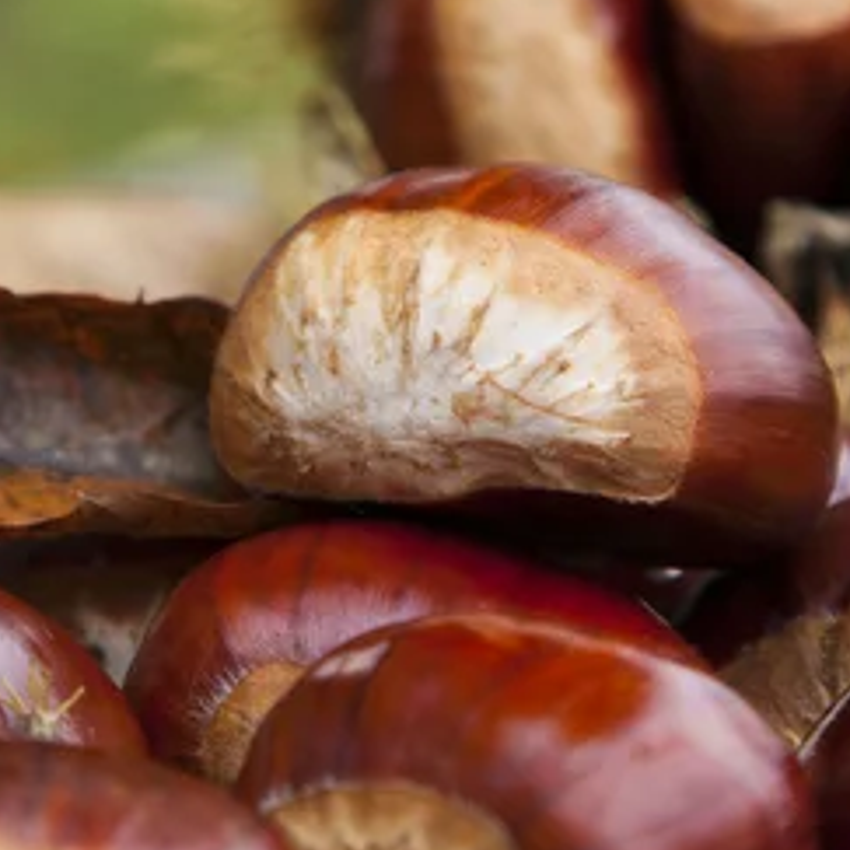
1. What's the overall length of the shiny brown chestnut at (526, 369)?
Maybe 30 millimetres.
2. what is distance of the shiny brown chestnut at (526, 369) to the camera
Close to 183 millimetres.
